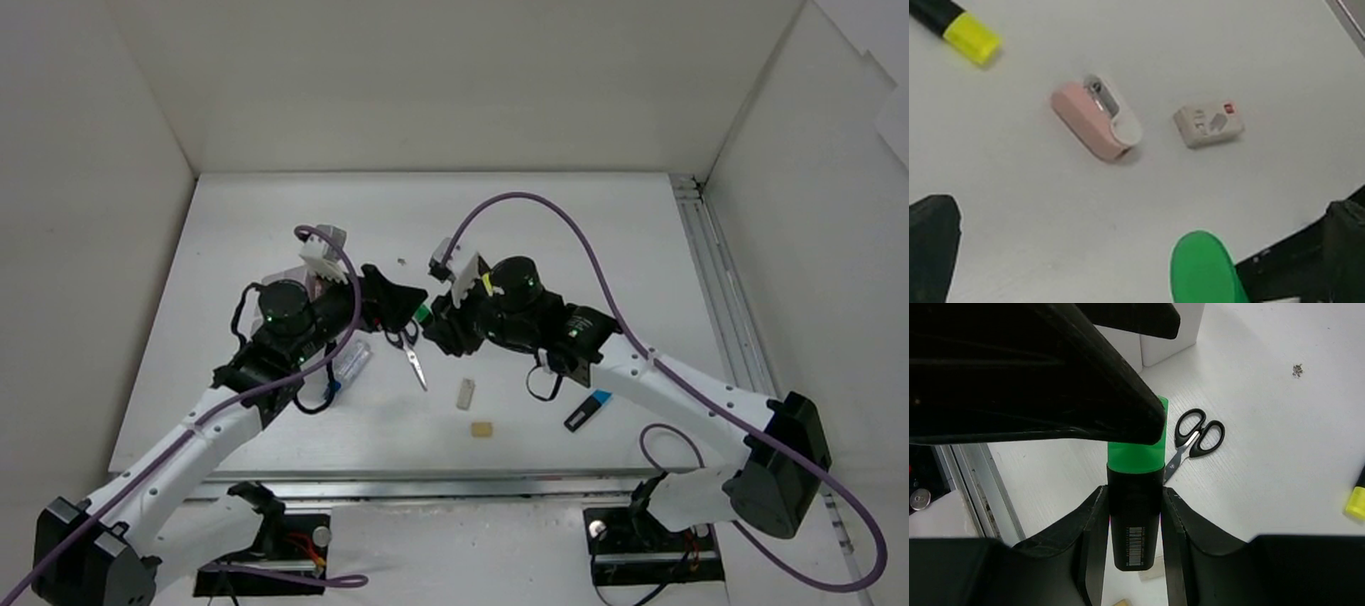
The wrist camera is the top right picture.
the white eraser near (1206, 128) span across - 3.3 cm.
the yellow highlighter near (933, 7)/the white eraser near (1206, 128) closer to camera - The yellow highlighter.
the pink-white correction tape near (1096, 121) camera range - 45.7 cm.
